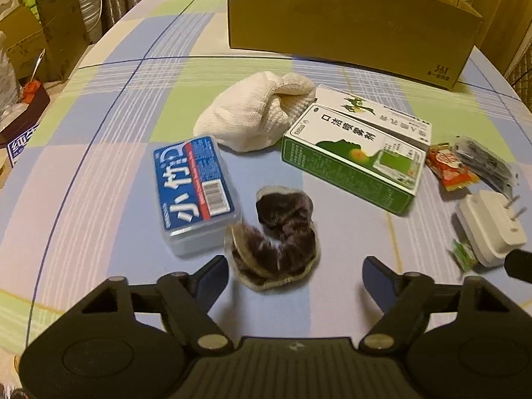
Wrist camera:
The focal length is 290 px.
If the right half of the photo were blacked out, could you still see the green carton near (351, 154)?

no

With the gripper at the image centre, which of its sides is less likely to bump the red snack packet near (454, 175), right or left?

left

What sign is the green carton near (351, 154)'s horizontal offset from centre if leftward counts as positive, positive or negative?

negative

